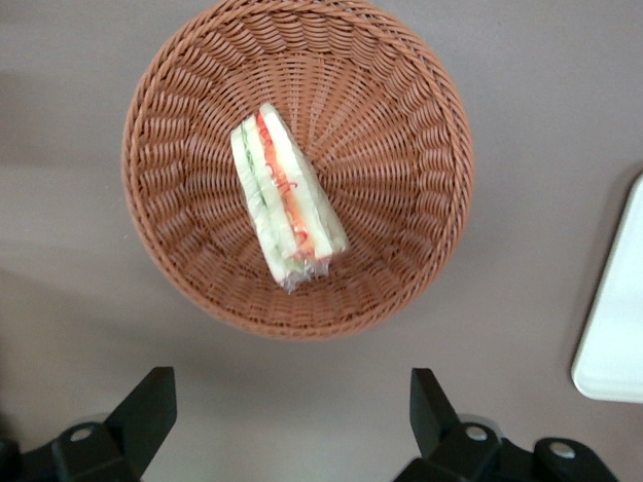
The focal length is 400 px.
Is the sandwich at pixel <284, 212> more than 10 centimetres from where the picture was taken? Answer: Yes.
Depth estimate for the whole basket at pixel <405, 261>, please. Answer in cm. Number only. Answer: 37.0
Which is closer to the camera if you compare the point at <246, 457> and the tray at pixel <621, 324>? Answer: tray at pixel <621, 324>
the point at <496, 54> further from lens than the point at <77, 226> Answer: No.
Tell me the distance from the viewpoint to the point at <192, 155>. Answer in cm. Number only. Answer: 37.1
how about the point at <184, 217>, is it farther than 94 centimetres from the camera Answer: No.
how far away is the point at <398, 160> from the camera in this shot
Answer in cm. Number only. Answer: 36.3
